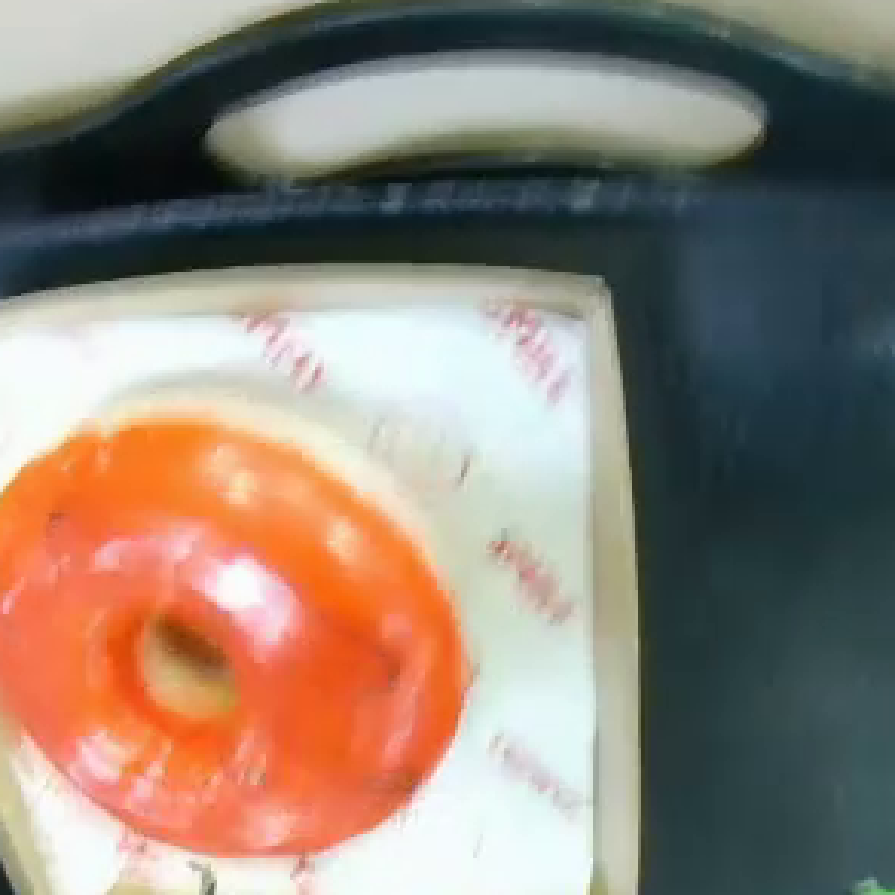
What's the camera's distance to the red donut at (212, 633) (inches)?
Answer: 7.1 in
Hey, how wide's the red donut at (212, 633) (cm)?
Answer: 8.9 cm
